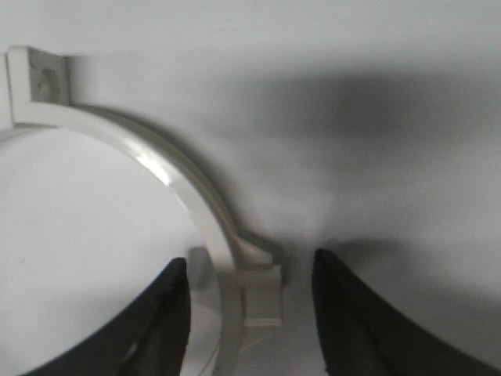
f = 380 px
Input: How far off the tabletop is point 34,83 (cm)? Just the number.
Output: 1.6
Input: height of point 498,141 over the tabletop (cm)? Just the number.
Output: 0.0
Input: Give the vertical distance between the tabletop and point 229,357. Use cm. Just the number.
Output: 1.7
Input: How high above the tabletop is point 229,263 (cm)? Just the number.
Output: 1.8
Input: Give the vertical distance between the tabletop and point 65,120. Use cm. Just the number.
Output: 1.7
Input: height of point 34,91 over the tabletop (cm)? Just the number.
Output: 1.6
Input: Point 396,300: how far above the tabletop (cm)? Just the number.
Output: 0.0
